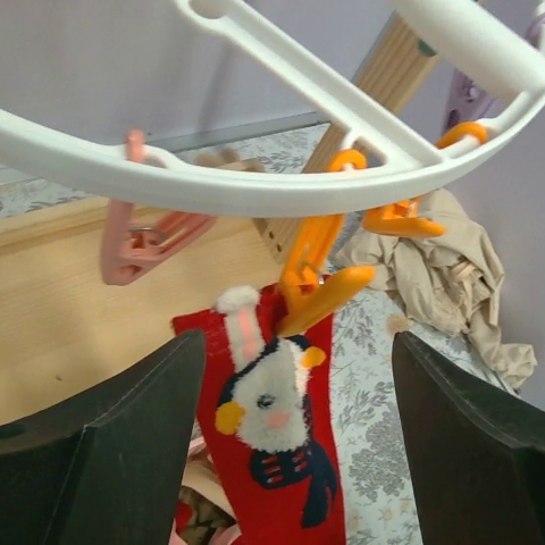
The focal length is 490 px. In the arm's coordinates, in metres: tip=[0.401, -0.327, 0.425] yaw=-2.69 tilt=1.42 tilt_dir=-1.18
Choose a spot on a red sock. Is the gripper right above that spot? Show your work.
Red sock: at (282, 487)
Going straight down, the gripper lands at: (267, 369)
Gap right in the picture ≈ 0.017 m
Gap up in the picture ≈ -0.035 m
Picture right, in the arm's axes = (cos(yaw), sin(yaw)) = (cos(-2.69), sin(-2.69)) = (-0.900, -0.436)
Picture up, in the arm's axes = (-sin(yaw), cos(yaw)) = (0.436, -0.900)
Move = gap right × picture right + gap up × picture up = 0.017 × (-0.900, -0.436) + (-0.035) × (0.436, -0.900) = (-0.031, 0.024) m
New position = tip + move = (0.401, -0.327) + (-0.031, 0.024) = (0.370, -0.303) m
Length of the move = √((-0.031)² + 0.024²) = 0.039 m
Lined up (within 0.02 m)? 0.039 ≥ 0.02, so no
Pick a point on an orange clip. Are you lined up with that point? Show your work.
Orange clip: at (309, 307)
Going straight down, the gripper lands at: (267, 369)
Gap right in the picture ≈ 0.005 m
Gap up in the picture ≈ 0.014 m
Picture right, in the arm's axes = (cos(yaw), sin(yaw)) = (cos(-2.69), sin(-2.69)) = (-0.900, -0.436)
Picture up, in the arm's axes = (-sin(yaw), cos(yaw)) = (0.436, -0.900)
Move = gap right × picture right + gap up × picture up = 0.005 × (-0.900, -0.436) + 0.014 × (0.436, -0.900) = (0.002, -0.015) m
New position = tip + move = (0.401, -0.327) + (0.002, -0.015) = (0.403, -0.342) m
Length of the move = √(0.002² + (-0.015)²) = 0.015 m
Lined up (within 0.02 m)? 0.015 < 0.02, so yes
